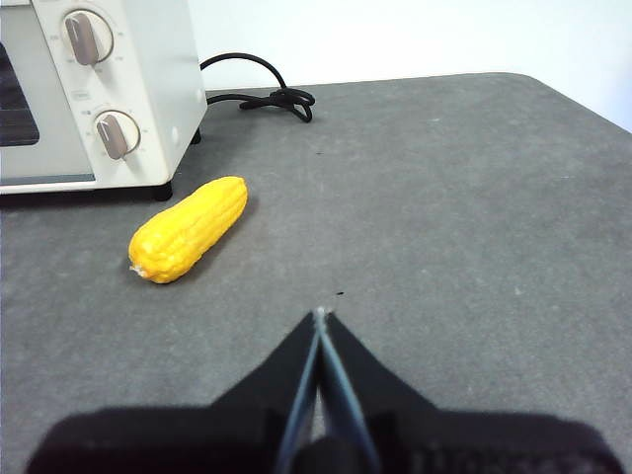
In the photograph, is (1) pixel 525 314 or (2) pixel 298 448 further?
(1) pixel 525 314

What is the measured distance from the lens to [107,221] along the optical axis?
405 millimetres

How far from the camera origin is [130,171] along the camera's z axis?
1.279 ft

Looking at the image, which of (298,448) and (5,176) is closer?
(298,448)

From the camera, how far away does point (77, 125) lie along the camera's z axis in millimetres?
366

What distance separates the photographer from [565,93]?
2.577 ft

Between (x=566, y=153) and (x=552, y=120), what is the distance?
4.10 inches

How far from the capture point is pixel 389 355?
0.27 metres

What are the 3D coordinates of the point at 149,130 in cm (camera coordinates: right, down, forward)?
(-14.6, -8.8, 37.5)

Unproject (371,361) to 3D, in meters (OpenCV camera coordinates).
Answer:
(0.011, 0.028, 0.098)

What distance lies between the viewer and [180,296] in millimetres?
317

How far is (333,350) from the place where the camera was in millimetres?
103

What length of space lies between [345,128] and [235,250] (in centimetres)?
28.1

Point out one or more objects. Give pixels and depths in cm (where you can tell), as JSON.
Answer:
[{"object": "bumpy yellow corn cob", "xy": [189, 230], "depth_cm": 32.6}, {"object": "black power cord", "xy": [285, 97]}]

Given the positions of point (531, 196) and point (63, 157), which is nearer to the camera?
point (63, 157)

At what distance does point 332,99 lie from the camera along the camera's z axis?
68.3 cm

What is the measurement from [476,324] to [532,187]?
0.668 feet

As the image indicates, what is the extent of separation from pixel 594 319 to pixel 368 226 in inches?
6.98
